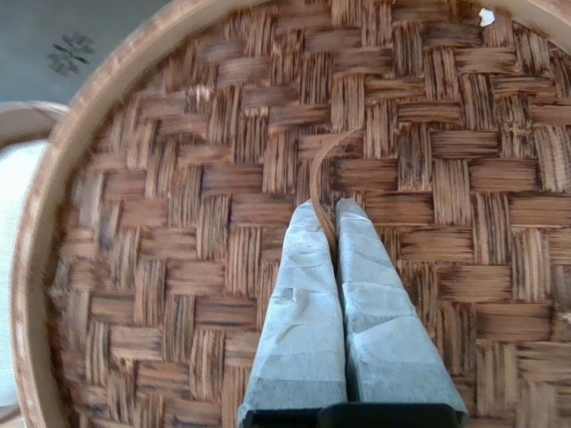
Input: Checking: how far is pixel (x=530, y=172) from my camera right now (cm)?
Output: 13.8 centimetres.
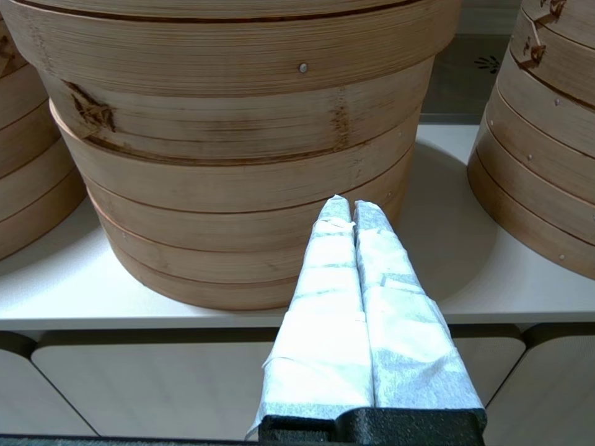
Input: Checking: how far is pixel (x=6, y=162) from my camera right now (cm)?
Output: 30.5 centimetres.
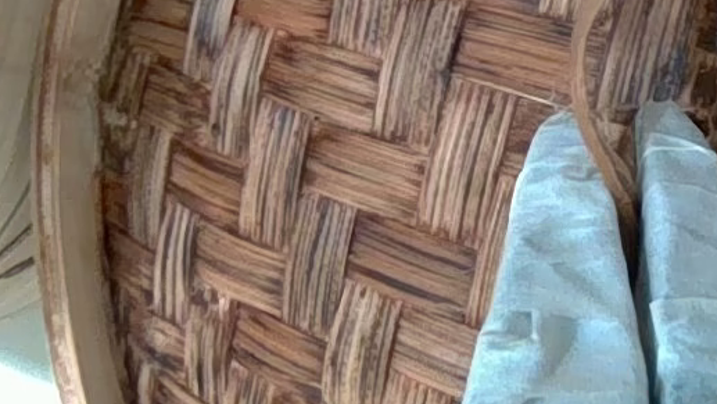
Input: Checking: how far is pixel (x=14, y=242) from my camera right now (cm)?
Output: 23.9 centimetres.
